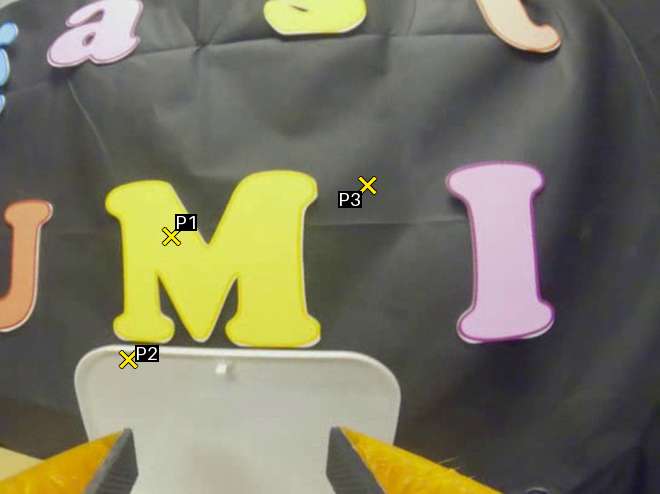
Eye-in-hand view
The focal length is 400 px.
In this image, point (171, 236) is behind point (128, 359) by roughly 38.4 cm.
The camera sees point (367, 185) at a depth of 58.1 cm.
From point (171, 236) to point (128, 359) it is 41.7 cm.
